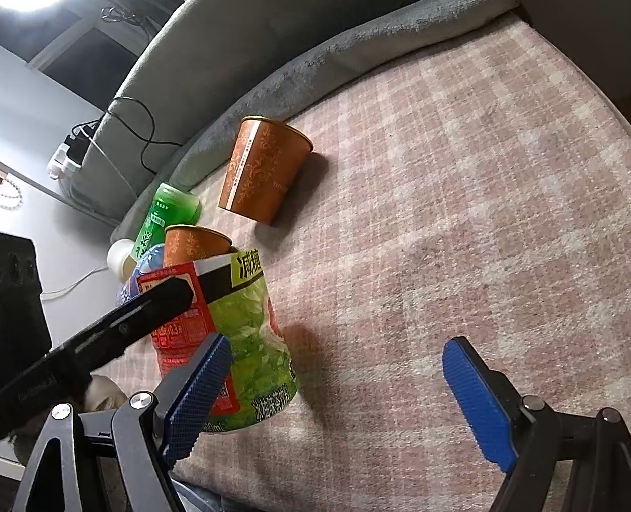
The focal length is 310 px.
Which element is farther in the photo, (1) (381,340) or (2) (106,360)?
(1) (381,340)

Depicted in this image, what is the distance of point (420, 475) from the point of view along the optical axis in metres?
0.124

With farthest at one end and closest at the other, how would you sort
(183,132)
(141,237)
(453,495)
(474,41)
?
(183,132)
(141,237)
(474,41)
(453,495)

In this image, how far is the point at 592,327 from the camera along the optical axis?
97 millimetres

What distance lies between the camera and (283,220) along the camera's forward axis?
0.279 meters

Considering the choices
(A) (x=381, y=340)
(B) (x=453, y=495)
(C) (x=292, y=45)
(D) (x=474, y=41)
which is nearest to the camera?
(B) (x=453, y=495)

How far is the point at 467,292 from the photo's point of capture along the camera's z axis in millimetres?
149

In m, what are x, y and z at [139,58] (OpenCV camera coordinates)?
(-0.254, -0.277, 0.320)

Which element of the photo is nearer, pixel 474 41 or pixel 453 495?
pixel 453 495

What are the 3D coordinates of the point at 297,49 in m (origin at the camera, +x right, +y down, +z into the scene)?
(-0.025, -0.245, 0.308)

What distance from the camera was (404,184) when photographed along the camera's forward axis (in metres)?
0.206

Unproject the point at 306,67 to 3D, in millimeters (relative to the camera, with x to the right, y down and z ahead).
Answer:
(-13, -202, 288)

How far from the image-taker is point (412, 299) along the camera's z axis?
169 mm

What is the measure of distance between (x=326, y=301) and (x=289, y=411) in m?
0.081

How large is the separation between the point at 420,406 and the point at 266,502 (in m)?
0.144

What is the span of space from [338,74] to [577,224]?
0.271 metres

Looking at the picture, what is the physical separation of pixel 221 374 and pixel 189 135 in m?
0.427

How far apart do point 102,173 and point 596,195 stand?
2.274ft

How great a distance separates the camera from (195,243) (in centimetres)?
27.1

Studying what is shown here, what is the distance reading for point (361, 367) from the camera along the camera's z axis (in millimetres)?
173

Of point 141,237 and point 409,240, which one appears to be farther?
point 141,237

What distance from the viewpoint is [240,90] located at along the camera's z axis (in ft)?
1.187

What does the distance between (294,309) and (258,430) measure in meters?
0.099
